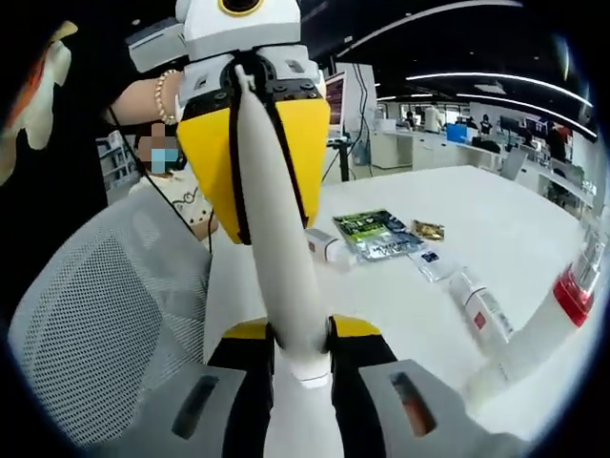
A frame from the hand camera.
<question>I'd like to know how much farther the point at (390,173) is than the point at (359,391) from where the camera is. [centimeters] Roughly is fine.</question>
<answer>Approximately 315 centimeters</answer>
<question>Compare the depth of the point at (195,306) and the point at (244,63). Which is farther?</question>
<answer>The point at (195,306)</answer>
<question>Need depth of the point at (281,270) from the camera. [centimeters] Roughly is fine.</question>
<answer>Approximately 8 centimeters</answer>
